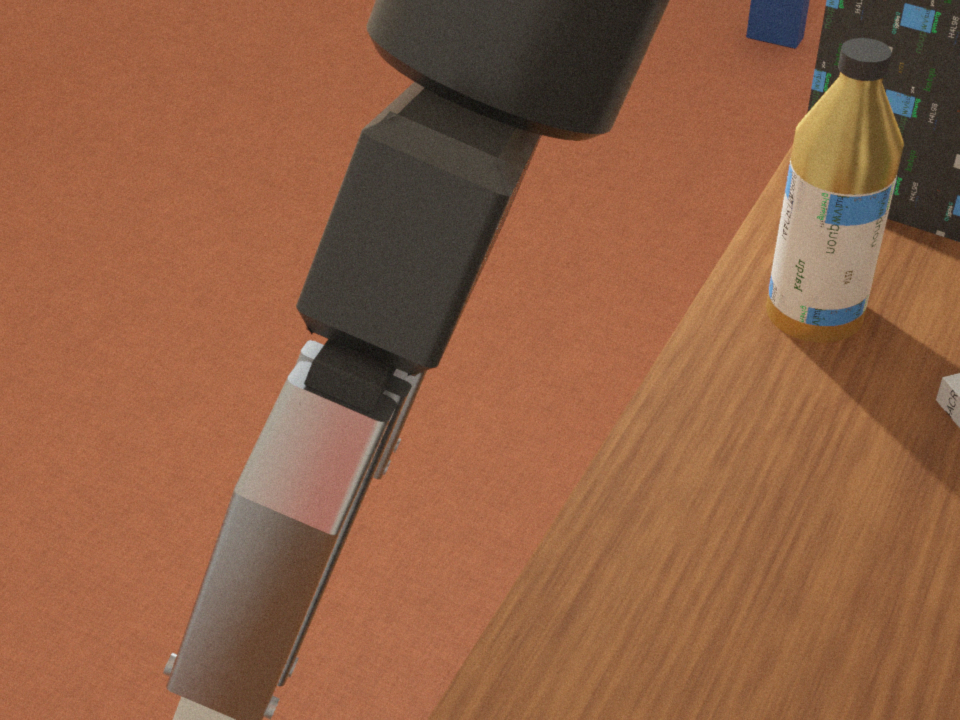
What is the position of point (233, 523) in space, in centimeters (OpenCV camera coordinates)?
(-4.5, 3.0, 25.0)

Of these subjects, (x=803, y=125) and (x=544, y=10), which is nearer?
(x=544, y=10)

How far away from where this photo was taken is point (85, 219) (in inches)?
98.49

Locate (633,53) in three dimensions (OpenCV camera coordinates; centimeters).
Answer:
(3.1, -6.1, 27.5)

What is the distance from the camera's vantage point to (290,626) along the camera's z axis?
0.260 metres

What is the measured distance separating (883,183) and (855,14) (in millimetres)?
172

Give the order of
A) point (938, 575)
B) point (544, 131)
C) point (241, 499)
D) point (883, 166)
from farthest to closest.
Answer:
point (883, 166)
point (938, 575)
point (544, 131)
point (241, 499)

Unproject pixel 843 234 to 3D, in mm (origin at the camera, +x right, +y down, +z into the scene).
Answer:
(235, -81, 893)

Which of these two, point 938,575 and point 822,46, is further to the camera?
point 822,46

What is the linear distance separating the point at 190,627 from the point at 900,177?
0.875 metres

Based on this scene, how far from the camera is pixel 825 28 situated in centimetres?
100.0

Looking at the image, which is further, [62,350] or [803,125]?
[62,350]

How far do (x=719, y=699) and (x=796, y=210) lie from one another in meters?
0.334

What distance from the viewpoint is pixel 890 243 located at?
1.040 m

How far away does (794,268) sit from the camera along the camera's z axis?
36.48 inches

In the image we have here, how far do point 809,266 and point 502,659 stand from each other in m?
0.346

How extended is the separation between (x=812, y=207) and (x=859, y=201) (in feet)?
0.098

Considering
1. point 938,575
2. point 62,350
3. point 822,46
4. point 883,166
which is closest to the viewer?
point 938,575

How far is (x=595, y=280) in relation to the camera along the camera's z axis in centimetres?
235.7

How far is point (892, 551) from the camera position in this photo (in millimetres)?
812

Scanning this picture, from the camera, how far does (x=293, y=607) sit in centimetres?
25.8

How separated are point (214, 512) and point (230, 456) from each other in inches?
4.41

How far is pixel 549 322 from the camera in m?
2.274
